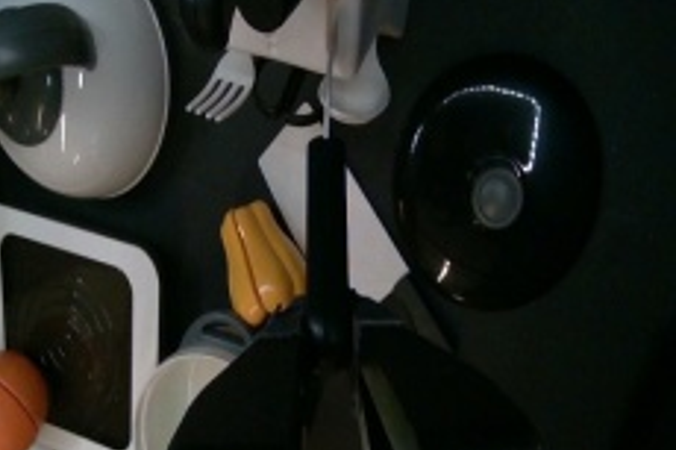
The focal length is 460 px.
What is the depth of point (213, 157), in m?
0.31
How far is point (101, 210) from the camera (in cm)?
34.2
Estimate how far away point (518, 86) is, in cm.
24.3
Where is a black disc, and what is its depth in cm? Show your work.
Position in the image: (498, 166)
Endpoints: (395, 182), (601, 182)
Span in pixels = 601 - 395 = 206 px
Physical span ≈ 10.8 cm
Depth = focal length * physical span / span in pixels = 460 * 10.8 / 206 = 24.1 cm
